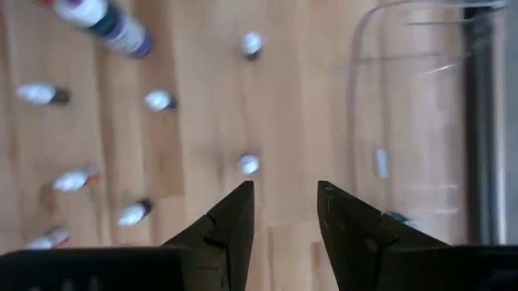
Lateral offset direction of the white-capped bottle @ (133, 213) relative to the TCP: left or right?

That's left.

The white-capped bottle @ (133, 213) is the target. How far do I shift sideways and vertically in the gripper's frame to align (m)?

It's 0.136 m to the left and 0.095 m down in the gripper's frame.

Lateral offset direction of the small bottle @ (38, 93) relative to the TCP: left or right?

That's left.

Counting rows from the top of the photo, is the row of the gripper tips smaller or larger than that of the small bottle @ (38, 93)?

The row number is larger for the gripper tips.

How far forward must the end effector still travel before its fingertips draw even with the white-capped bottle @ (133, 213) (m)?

Looks like 0.118 m.

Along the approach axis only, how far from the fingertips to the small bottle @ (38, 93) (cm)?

It's 15.1 cm.

